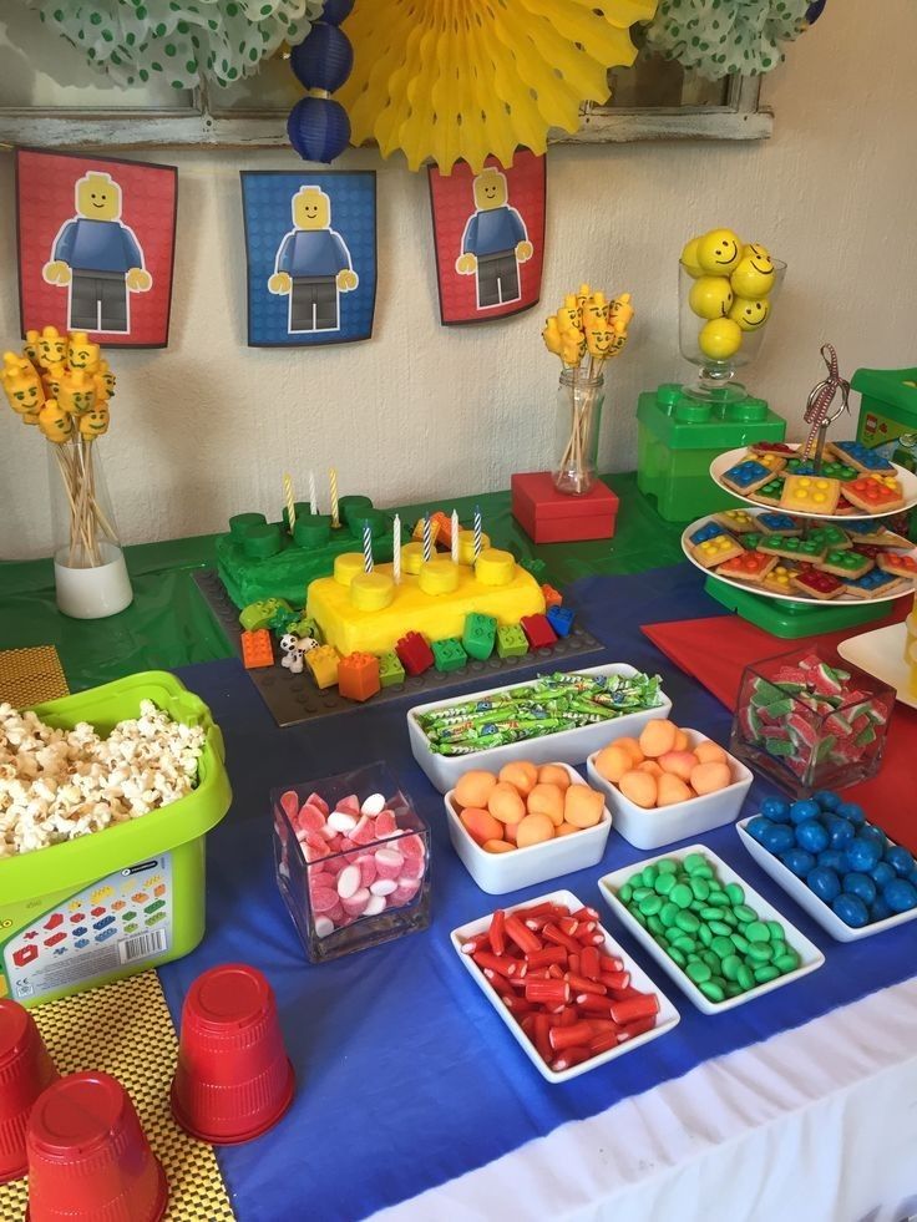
Say which is more distant from the camera: the yellow lego cake at [418, 601] or the red plastic cup at [231, 1058]. Tell me briefly.
Farther: the yellow lego cake
I'm trying to figure out if the glass pedestal vase at [85, 535] or the square glass vase at [333, 855] is closer to the camera. Which? Answer in a sentence.
That's the square glass vase.
Which is closer to where the photo was taken from, the surface at [454, 51] or the green lego storage box at [693, 447]? Tell me briefly.
The surface at [454, 51], by the look of it.
